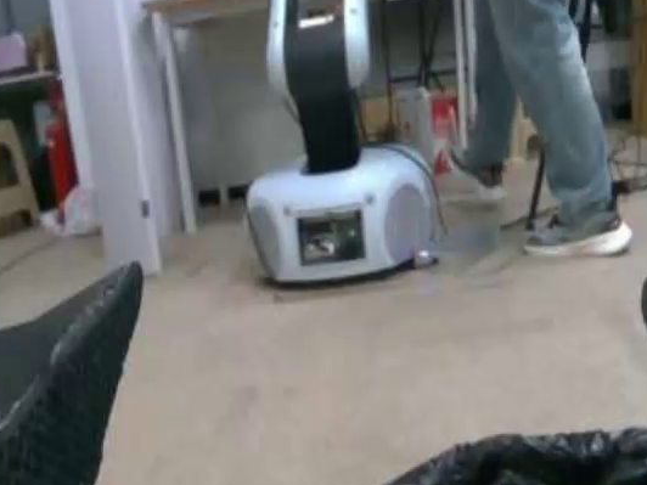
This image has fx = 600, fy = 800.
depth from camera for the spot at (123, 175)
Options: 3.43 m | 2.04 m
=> 2.04 m
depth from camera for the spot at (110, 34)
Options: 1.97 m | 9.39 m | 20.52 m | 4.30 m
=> 1.97 m
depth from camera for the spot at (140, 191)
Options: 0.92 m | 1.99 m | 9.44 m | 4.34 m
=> 1.99 m
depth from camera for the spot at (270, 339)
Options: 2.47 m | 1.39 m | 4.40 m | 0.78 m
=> 1.39 m
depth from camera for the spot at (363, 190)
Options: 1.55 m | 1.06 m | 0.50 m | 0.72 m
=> 1.55 m
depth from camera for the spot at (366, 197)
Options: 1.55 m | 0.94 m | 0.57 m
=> 1.55 m
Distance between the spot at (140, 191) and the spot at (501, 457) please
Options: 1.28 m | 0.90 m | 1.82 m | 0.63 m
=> 1.82 m
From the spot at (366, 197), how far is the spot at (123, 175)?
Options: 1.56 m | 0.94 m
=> 0.94 m
